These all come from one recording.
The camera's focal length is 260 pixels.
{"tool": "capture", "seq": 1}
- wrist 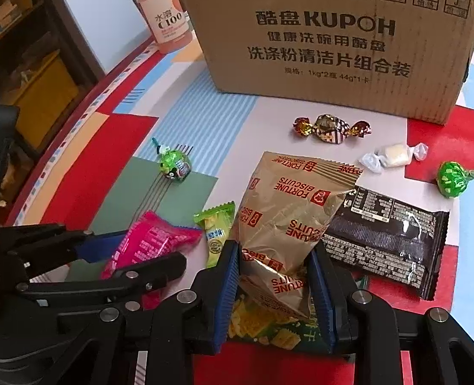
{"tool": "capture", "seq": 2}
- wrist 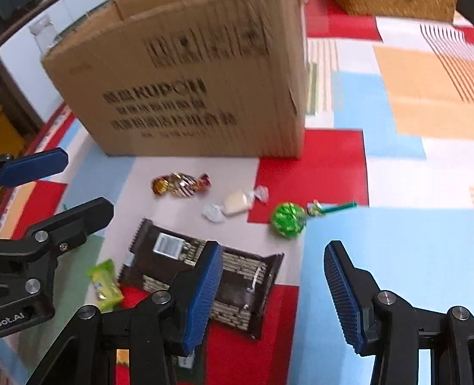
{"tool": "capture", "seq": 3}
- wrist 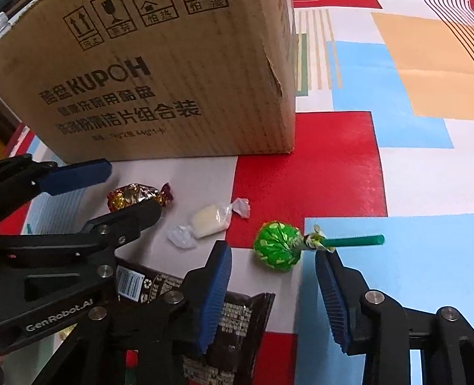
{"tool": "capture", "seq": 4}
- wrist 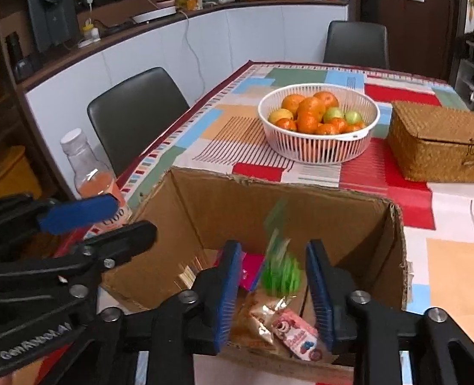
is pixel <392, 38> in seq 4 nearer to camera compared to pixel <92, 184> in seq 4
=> no
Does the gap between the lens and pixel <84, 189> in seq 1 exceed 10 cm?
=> yes
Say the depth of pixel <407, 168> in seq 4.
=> 40.9 cm
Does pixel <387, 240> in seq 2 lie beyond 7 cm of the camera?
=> yes
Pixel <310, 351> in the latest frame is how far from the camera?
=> 23.5 cm
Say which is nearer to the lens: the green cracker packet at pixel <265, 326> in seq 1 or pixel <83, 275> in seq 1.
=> the green cracker packet at pixel <265, 326> in seq 1
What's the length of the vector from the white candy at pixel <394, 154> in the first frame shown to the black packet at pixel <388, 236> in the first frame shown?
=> 6.7 cm
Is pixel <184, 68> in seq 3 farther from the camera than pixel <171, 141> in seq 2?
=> no
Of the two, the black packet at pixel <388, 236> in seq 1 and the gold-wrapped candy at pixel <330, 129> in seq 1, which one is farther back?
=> the gold-wrapped candy
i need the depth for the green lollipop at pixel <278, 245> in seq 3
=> 12.3 cm
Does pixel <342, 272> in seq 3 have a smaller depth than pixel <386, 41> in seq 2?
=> yes
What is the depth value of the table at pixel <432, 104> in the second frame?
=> 22.5 cm
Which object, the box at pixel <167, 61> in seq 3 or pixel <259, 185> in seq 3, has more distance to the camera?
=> pixel <259, 185> in seq 3
